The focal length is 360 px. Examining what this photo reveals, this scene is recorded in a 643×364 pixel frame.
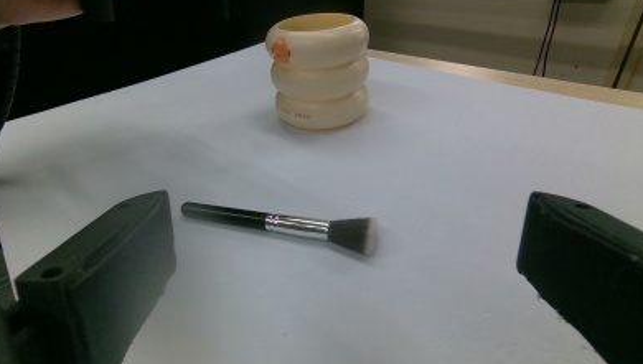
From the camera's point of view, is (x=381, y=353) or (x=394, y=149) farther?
(x=394, y=149)

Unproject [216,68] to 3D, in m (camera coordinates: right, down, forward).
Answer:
(-0.175, -0.191, 0.593)

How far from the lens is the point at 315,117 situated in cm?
35.8

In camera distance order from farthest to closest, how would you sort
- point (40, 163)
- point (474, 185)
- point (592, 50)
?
point (592, 50), point (40, 163), point (474, 185)

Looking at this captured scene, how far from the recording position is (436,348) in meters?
0.18

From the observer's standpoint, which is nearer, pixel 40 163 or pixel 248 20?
pixel 40 163

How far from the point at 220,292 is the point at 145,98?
15.41 inches

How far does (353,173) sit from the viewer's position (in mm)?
306

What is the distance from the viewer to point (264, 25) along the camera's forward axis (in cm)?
112.7

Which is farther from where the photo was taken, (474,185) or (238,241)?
(474,185)

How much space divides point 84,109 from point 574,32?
1.47 meters

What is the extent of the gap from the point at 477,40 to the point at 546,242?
5.241 ft

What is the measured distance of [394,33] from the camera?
167.1cm

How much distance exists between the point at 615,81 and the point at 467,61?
507mm

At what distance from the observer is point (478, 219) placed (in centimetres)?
24.8

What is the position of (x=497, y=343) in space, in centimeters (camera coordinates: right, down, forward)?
(8.6, 7.9, 17.7)

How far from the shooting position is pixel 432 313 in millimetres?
193

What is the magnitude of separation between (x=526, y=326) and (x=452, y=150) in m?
0.17

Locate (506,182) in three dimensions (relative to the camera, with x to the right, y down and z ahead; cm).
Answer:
(14.4, 0.0, 28.0)

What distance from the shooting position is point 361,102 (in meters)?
0.37

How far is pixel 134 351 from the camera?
18.7cm

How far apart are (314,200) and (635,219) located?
21.5cm

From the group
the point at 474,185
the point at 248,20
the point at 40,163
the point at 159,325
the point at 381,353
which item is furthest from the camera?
the point at 248,20
